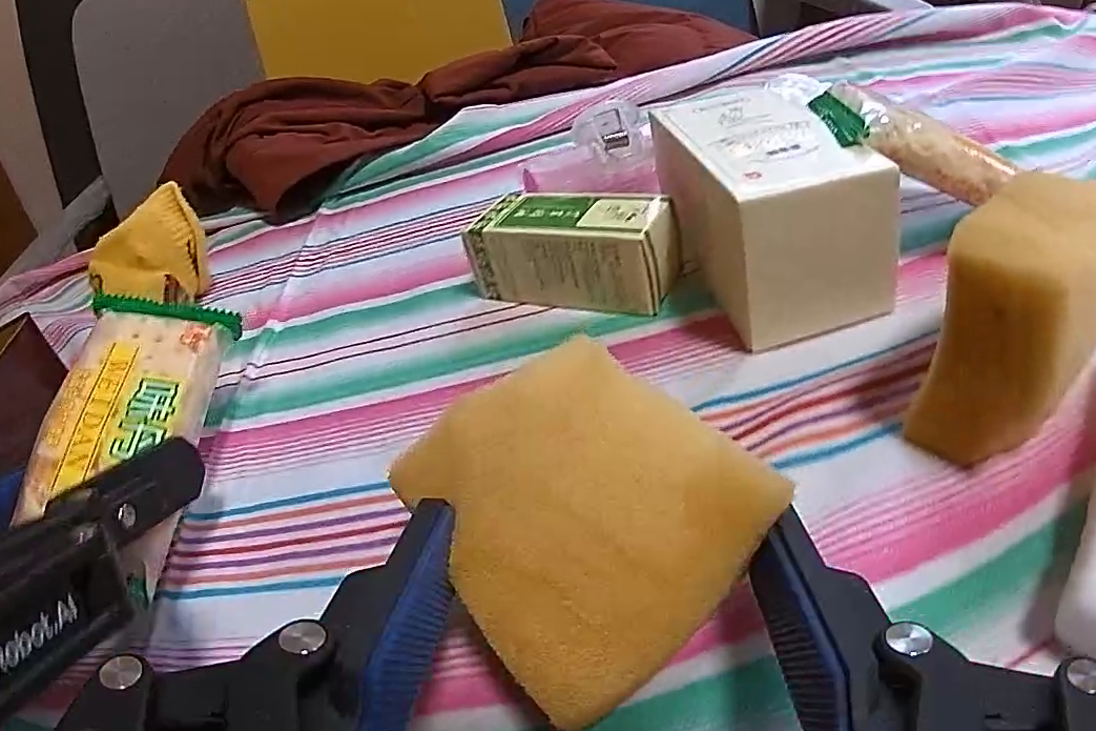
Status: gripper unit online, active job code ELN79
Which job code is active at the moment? ELN79
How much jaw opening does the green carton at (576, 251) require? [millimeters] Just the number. 40
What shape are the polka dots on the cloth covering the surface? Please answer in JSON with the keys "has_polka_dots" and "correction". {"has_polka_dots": false, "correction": "The cloth has multicoloured stripes, not polka dots."}
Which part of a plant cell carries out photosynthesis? The chloroplast
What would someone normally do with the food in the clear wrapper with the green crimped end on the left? Eat it as a snack
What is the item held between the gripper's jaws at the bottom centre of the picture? A yellow sponge
